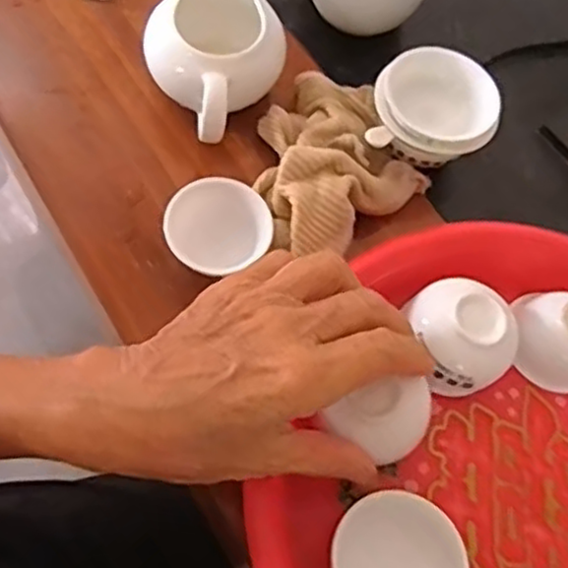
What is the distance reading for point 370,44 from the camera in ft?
1.524

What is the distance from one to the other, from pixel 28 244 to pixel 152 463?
0.900 m

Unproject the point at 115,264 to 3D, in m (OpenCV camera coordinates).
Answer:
(-0.089, -0.010, 0.371)

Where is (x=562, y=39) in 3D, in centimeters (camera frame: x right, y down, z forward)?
(18.5, -16.3, 48.5)

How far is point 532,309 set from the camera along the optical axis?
37.7 centimetres

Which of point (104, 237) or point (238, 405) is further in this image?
point (104, 237)

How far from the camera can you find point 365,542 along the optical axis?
32.4 cm

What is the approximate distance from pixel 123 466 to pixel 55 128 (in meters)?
0.218

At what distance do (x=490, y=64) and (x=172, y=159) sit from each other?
0.743ft

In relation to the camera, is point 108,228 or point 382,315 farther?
point 108,228

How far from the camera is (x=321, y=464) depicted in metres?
0.297

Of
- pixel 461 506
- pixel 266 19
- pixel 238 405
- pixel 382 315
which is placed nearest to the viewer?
pixel 238 405

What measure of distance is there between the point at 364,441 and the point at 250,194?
133 mm

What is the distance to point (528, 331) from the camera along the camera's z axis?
37.4 cm

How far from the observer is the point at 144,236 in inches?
14.86

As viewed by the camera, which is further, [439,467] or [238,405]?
[439,467]

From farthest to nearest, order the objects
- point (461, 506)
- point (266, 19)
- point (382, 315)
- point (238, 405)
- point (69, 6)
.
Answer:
1. point (69, 6)
2. point (266, 19)
3. point (461, 506)
4. point (382, 315)
5. point (238, 405)

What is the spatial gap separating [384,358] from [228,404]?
2.55 inches

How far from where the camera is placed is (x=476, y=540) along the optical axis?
13.41 inches

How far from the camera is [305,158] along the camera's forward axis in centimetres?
36.4

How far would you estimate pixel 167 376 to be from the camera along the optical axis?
0.888ft

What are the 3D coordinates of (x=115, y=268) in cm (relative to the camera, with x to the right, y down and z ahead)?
(-8.8, -0.8, 37.0)

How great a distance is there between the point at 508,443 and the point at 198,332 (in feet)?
0.558
